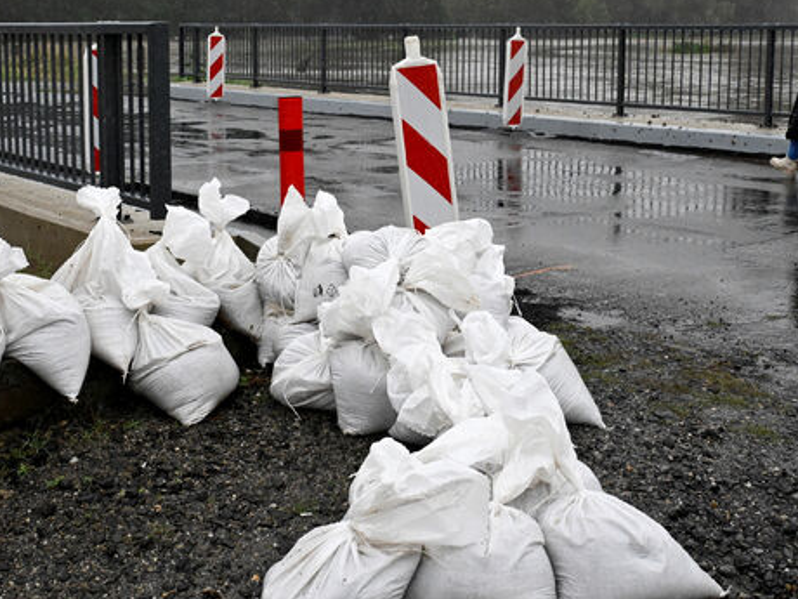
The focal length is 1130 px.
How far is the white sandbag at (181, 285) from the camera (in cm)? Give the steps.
Edge pixels: (145, 253), (216, 318)
Actual size ≈ 36.9 cm
Size in pixels = sqrt((216 - 145)^2 + (318 - 253)^2) = 96 px
Depth = focal length * actual size / size in pixels = 1130 * 36.9 / 96 = 434.3 cm
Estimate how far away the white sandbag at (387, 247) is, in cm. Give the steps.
Edge pixels: (341, 253), (422, 239)
Actual size ≈ 32.8 cm
Size in pixels = sqrt((422 - 341)^2 + (253 - 239)^2) = 82 px
Depth = focal length * actual size / size in pixels = 1130 * 32.8 / 82 = 452.0 cm
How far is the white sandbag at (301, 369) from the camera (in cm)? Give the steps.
Edge pixels: (311, 327), (311, 409)
Actual size ≈ 29.6 cm
Size in pixels = 409 - 327 = 82 px
Depth = focal length * actual size / size in pixels = 1130 * 29.6 / 82 = 407.9 cm
